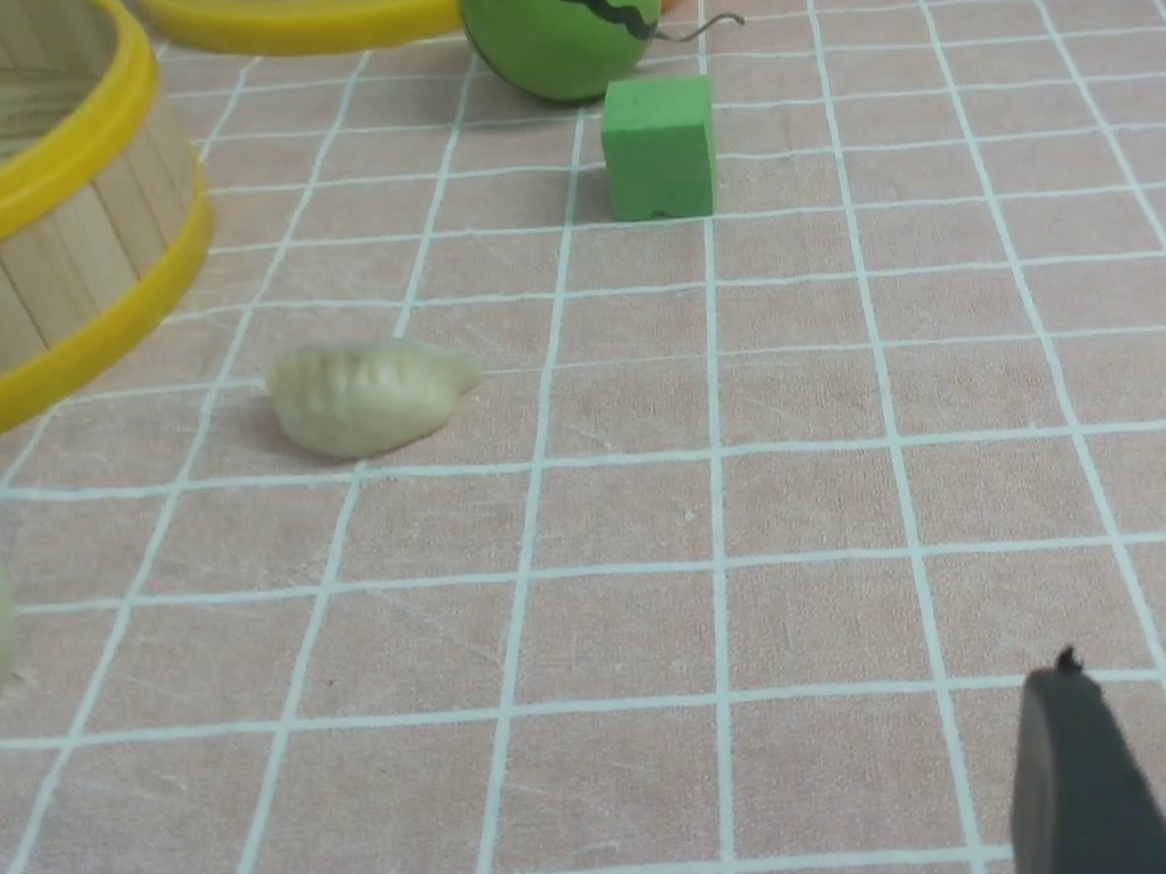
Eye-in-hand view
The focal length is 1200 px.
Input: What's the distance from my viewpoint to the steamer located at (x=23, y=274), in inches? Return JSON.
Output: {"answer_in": 13.1}
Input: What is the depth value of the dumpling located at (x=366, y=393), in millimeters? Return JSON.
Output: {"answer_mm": 326}
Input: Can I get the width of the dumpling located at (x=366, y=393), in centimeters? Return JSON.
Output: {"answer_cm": 3.2}
